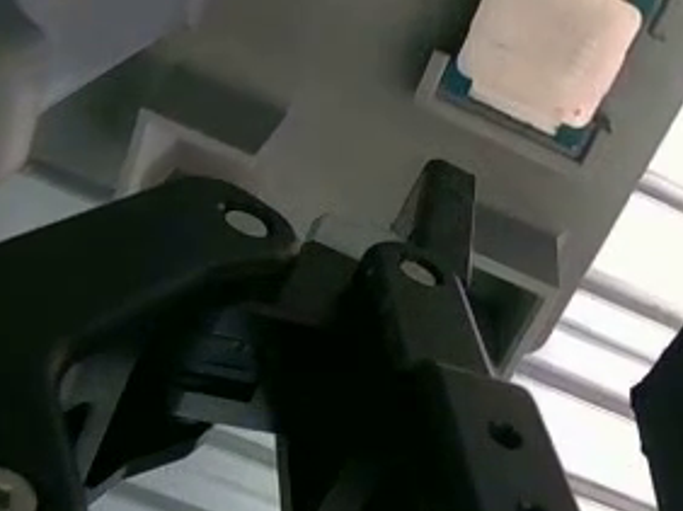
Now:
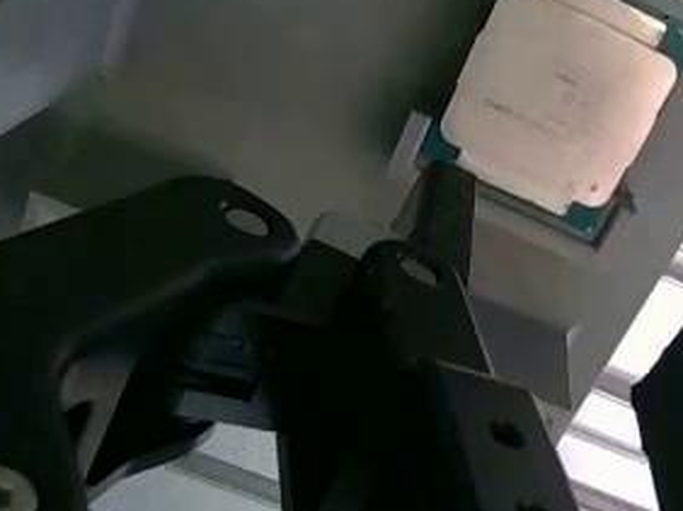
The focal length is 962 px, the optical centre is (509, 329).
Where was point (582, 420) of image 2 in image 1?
[570, 315]
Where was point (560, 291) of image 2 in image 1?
[551, 201]
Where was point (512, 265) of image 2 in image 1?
[511, 178]
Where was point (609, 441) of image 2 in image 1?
[594, 337]
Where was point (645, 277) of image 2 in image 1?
[620, 193]
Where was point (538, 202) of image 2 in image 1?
[534, 124]
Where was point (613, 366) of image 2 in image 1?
[596, 269]
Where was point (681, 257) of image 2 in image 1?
[648, 177]
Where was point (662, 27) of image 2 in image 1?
out of view
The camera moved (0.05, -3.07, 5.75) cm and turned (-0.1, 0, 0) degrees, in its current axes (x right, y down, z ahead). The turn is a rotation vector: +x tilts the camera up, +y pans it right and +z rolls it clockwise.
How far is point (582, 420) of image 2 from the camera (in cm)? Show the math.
In image 1: (570, 315)
Lens distortion: small
With the camera's turn undone = (570, 315) rotated by (0.1, 0, 0) degrees = (570, 313)
Parallax in y = 313 - 420 = -107 px
Pixels from centre = 313 - 329 = -16 px
Depth = (focal length * move down - pixels from centre * move ahead) / parallax = (962 * (-3.07) - (-16) * 5.75) / (-107) = (-2953.34 - (-92)) / (-107) = -2861.34 / (-107) = 26.7 cm
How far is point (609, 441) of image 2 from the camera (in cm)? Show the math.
In image 1: (594, 337)
Lens distortion: small
With the camera's turn undone = (594, 337) rotated by (0.1, 0, 0) degrees = (594, 335)
Parallax in y = 335 - 441 = -106 px
Pixels from centre = 335 - 329 = 6 px
Depth = (focal length * move down - pixels from centre * move ahead) / parallax = (962 * (-3.07) - 6 * 5.75) / (-106) = (-2953.34 - 34.5) / (-106) = -2987.84 / (-106) = 28.2 cm
